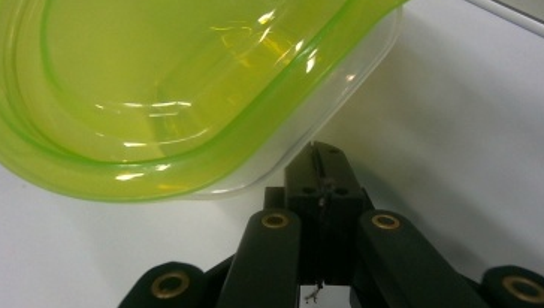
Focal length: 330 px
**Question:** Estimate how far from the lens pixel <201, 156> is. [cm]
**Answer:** Maybe 10.9 centimeters.

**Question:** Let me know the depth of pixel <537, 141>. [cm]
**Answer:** 10.3 centimeters from the camera.

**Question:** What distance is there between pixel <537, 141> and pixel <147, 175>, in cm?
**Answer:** Close to 12.9 centimeters.

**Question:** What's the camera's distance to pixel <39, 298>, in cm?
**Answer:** The depth is 12.1 centimeters.

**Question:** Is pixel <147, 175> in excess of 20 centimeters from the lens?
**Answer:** no

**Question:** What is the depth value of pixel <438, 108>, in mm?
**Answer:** About 113 millimeters.

